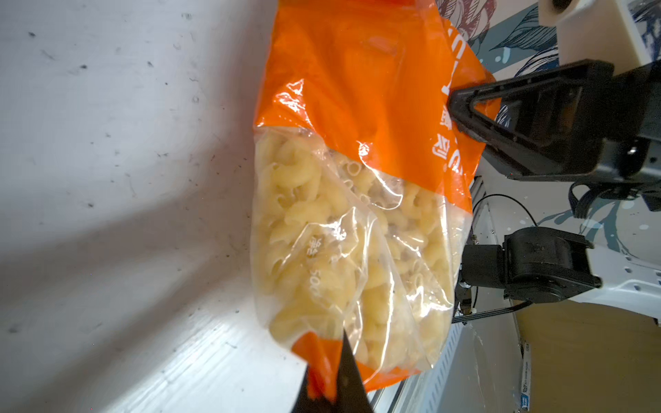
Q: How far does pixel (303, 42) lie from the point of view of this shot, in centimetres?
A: 11.8 centimetres
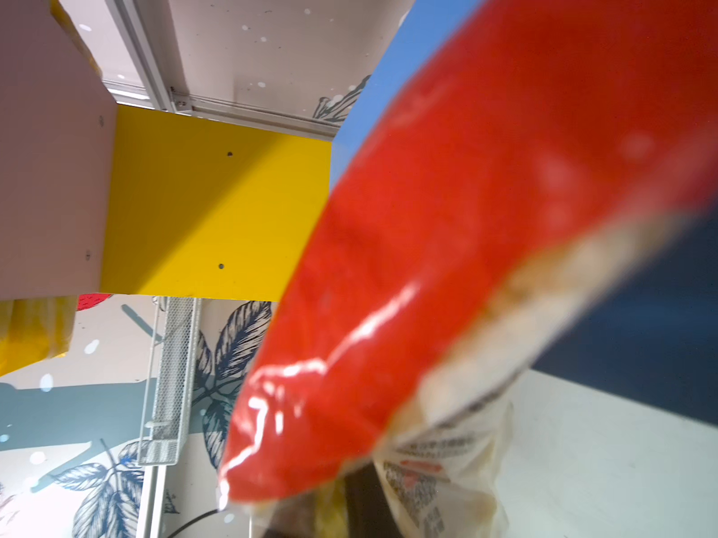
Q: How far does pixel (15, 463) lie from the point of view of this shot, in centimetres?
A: 41.4 centimetres
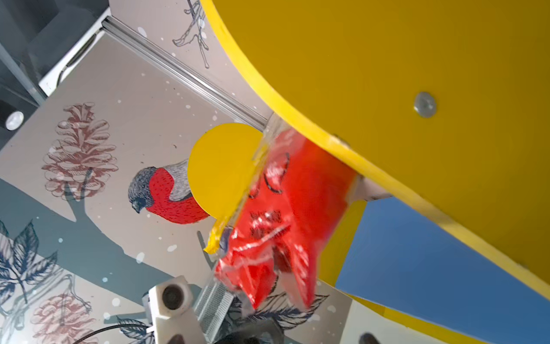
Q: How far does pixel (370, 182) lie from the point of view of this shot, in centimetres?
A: 13.3 centimetres
